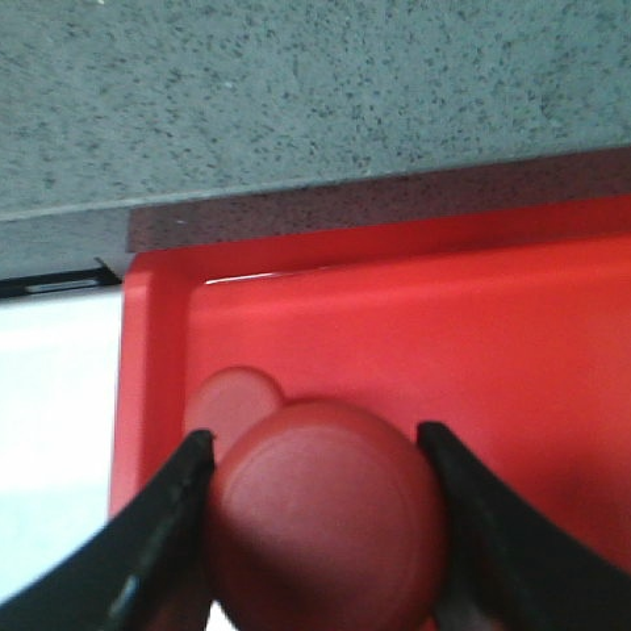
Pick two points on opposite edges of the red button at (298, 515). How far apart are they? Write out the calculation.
Real span ≈ 3.3 cm
Opposite edges: (207, 515), (443, 515)
Span in the image = 443 − 207 = 236 px
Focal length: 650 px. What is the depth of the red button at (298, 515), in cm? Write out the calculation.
Depth = focal length × real span / span in the image = 650 × 3.3 / 236 = 9.1 cm
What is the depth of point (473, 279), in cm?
32.3
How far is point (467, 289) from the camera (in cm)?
32.2
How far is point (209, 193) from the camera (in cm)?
25.6
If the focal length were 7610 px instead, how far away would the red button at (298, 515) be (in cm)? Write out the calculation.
Depth = focal length × real span / span in the image = 7610 × 3.3 / 236 = 106.4 cm
